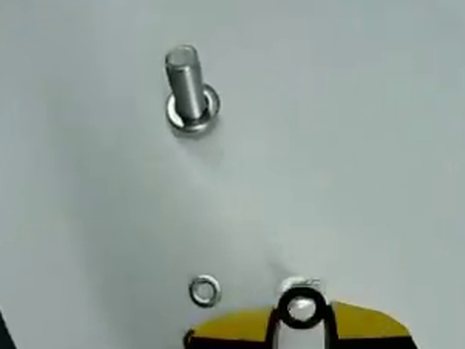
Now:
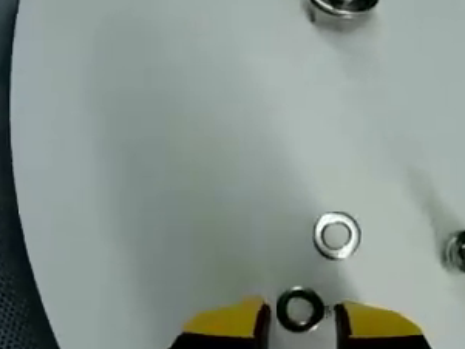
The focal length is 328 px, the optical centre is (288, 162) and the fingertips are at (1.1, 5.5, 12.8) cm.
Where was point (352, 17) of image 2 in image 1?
[202, 128]
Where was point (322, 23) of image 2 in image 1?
[182, 133]
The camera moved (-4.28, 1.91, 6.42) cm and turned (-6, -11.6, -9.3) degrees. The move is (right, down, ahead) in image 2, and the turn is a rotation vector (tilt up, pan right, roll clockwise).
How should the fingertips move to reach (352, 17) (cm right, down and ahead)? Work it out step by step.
Same point in image 1: (202, 128)
Lens distortion: too large to triangulate
Estimated depth ≈ 14.1 cm
Right of the camera ≈ 3.0 cm
Down from the camera ≈ -6.8 cm
Offset = (right, down, depth) − fingertips = (3.0, -6.8, 14.1) − (1.1, 5.5, 12.8) = (1.9, -12.3, 1.3) cm
Between the fingers? no
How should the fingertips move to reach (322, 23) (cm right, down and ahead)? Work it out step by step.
Same point in image 1: (182, 133)
Lens distortion: too large to triangulate
Estimated depth ≈ 15.4 cm
Right of the camera ≈ 1.7 cm
Down from the camera ≈ -7.0 cm
Offset = (right, down, depth) − fingertips = (1.7, -7.0, 15.4) − (1.1, 5.5, 12.8) = (0.6, -12.5, 2.6) cm
Between the fingers? no
